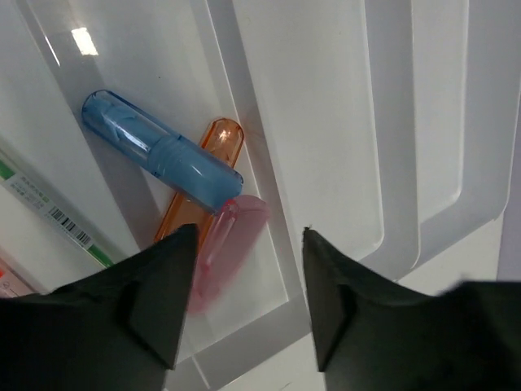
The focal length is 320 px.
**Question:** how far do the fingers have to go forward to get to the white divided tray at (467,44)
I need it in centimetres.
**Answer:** 17.5 cm

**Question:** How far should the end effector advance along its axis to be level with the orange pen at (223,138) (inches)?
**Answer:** 2.3 in

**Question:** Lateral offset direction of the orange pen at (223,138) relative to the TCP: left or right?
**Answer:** Left

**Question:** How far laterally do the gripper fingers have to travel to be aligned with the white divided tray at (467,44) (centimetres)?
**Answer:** Right by 17.0 cm

